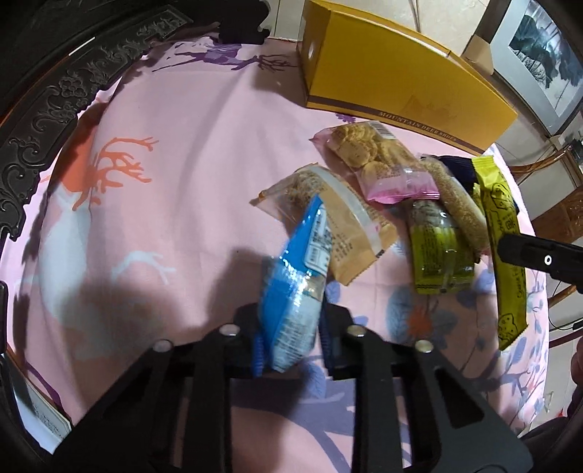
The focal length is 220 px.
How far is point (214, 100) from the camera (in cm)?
21.3
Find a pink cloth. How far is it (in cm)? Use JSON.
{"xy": [148, 245], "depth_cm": 12.6}
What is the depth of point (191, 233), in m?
0.145
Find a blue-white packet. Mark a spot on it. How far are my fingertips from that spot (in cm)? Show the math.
Where the fingertips would meet: pixel (290, 289), depth ≈ 13.1 cm
Blue-white packet: pixel (290, 306), depth ≈ 7.9 cm
Ahead = object depth - fingertip depth = 7.9 - 13.1 = -5.2 cm
Right of the fingertips ≈ 0.0 cm
Down from the fingertips ≈ -0.7 cm
Distance = sqrt(ahead^2 + right^2 + down^2) = sqrt((-5.2)^2 + 0.0^2 + (-0.7)^2) = 5.2 cm
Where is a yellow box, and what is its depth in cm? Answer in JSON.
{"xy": [367, 66], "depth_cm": 17.1}
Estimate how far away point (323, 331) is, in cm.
8.5
